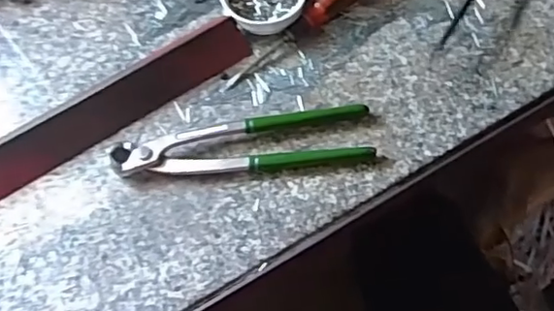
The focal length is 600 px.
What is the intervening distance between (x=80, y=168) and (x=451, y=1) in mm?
351

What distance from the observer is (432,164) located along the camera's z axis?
1.548 feet

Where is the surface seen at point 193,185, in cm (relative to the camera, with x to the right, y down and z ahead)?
(-6.4, 2.3, 48.0)

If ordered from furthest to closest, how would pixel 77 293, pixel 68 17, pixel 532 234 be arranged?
pixel 532 234 > pixel 68 17 > pixel 77 293

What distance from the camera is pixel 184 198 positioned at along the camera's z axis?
47.6 centimetres

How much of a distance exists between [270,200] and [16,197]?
0.198 m

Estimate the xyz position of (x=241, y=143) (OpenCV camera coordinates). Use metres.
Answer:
(-0.028, -0.010, 0.496)

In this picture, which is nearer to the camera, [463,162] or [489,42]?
[489,42]

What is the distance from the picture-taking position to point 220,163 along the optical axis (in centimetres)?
48.3

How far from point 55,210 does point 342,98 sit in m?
0.240

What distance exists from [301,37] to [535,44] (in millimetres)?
208

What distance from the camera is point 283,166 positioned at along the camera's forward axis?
477 millimetres

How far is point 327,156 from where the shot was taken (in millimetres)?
473

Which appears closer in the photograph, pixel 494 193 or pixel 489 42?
pixel 489 42

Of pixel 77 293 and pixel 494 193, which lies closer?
pixel 77 293

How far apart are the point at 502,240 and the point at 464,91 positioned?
0.553 metres

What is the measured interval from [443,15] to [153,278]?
33.3 centimetres

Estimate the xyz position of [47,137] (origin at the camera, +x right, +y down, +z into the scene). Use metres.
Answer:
(-0.186, -0.015, 0.519)

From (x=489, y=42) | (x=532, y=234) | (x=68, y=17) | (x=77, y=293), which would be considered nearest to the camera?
(x=77, y=293)

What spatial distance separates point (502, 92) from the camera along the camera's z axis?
0.491 meters

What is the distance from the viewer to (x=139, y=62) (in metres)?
0.541

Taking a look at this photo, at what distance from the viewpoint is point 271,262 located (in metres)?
0.449

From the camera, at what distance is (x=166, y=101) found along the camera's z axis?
0.531 metres
